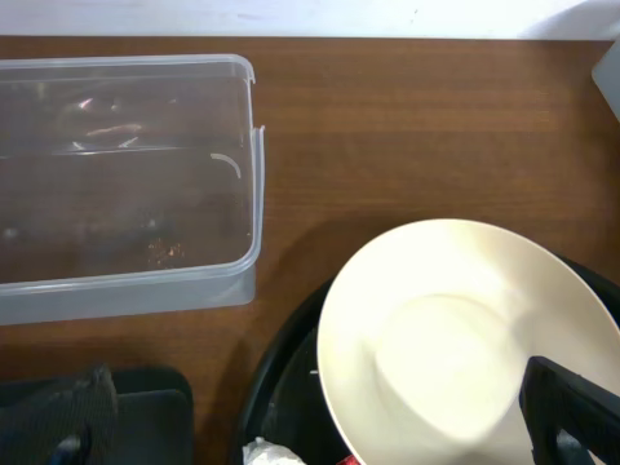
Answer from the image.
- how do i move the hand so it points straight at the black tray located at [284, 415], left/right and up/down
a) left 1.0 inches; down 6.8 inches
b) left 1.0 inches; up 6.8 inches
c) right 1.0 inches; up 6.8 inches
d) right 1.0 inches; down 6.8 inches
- a
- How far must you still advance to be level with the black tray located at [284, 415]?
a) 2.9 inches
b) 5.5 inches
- b
